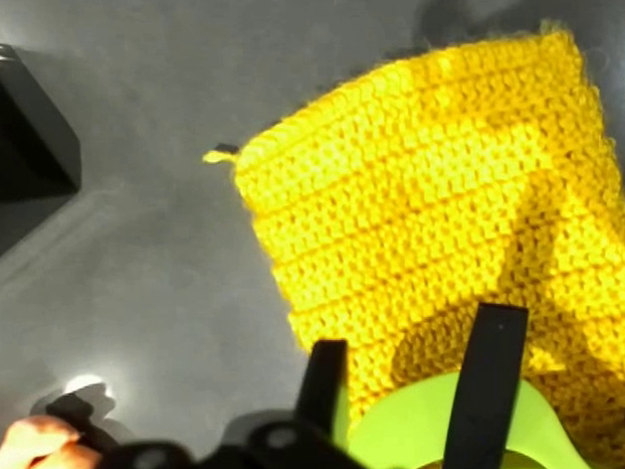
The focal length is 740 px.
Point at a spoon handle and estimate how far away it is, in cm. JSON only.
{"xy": [487, 405], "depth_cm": 24.8}
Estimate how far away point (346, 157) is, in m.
0.330
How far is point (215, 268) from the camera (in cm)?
38.1
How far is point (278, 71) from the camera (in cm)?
35.8
